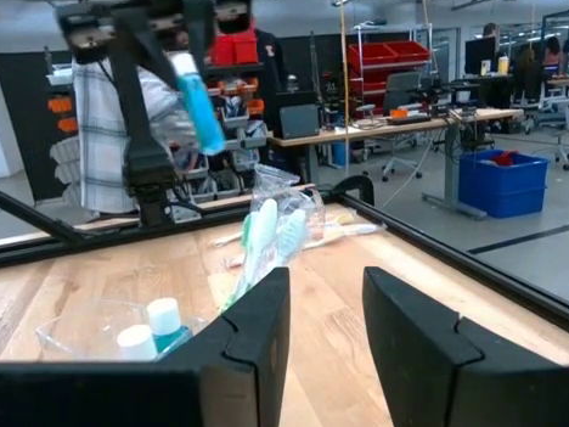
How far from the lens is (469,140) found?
2977 millimetres

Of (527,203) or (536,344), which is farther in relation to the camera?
(527,203)

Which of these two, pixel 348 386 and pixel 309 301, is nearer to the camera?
pixel 348 386

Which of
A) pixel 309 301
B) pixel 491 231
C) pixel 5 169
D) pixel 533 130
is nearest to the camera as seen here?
pixel 309 301

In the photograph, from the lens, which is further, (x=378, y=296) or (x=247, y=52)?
(x=247, y=52)

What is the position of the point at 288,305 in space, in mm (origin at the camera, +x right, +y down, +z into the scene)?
(1, 21, 90)

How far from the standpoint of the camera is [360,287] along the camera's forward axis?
47.5cm

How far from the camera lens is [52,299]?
52.3 centimetres

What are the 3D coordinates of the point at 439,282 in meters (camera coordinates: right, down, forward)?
(0.186, 0.083, 0.468)

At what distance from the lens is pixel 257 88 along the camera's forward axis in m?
2.239

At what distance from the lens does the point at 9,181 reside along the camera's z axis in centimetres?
448.4

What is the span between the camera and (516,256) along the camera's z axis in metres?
2.226

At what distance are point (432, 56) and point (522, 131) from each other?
1.385 metres

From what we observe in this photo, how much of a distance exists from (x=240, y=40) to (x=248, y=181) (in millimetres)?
777

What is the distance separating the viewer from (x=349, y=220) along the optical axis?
2.260 ft

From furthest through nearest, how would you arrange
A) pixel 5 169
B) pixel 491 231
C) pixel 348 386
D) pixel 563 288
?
pixel 5 169
pixel 491 231
pixel 563 288
pixel 348 386

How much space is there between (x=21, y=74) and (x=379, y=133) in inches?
137.48

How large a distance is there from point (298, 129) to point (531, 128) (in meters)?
2.844

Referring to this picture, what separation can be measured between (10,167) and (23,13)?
1702 mm

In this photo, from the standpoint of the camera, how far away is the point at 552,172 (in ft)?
12.007

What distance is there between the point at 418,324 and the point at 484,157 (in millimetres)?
3318

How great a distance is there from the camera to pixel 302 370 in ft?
1.148

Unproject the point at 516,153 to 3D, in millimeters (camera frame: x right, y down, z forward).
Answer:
(1723, -443, 2888)
